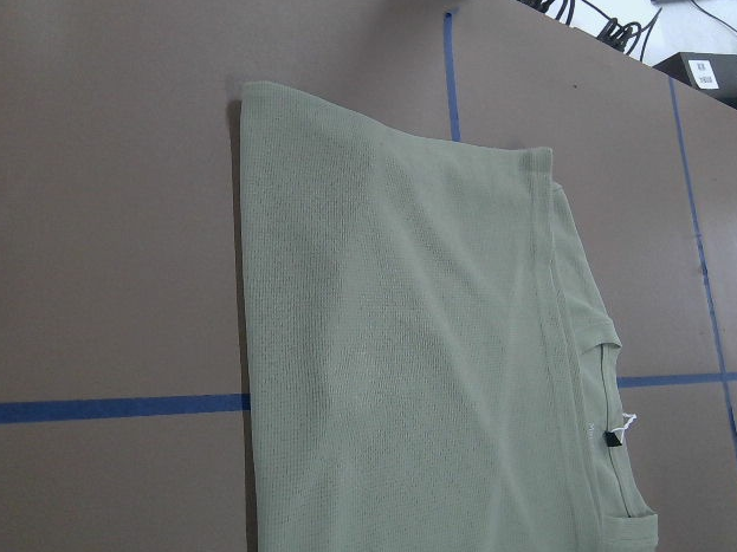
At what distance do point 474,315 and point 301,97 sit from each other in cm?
21.6

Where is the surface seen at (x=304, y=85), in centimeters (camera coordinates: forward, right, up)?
(41.0, -4.7, 14.2)

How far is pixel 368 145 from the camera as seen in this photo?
428 millimetres

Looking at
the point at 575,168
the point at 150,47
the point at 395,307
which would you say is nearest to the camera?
the point at 150,47

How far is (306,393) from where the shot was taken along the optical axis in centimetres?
34.8

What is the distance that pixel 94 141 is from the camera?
318 millimetres

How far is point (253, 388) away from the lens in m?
0.332

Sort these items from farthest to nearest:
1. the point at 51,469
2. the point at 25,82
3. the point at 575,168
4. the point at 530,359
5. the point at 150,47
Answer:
1. the point at 575,168
2. the point at 530,359
3. the point at 150,47
4. the point at 25,82
5. the point at 51,469

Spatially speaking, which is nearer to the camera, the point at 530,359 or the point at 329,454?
the point at 329,454

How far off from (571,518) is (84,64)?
48.8 centimetres

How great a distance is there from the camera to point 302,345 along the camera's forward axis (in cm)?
35.6

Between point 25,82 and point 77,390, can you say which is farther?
point 25,82

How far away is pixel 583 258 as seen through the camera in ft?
1.785

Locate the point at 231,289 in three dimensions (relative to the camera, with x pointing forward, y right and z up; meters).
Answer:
(0.343, -0.086, -0.008)

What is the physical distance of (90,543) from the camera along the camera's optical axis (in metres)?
0.272

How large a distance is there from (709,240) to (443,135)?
0.440 m

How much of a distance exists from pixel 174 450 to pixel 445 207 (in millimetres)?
277

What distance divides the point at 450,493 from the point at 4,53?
39.1 centimetres

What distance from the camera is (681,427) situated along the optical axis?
576 mm

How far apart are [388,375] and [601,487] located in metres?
0.245

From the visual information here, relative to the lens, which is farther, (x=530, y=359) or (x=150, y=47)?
(x=530, y=359)

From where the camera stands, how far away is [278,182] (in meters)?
0.376

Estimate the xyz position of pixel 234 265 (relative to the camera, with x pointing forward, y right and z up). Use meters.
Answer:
(0.348, -0.084, 0.007)
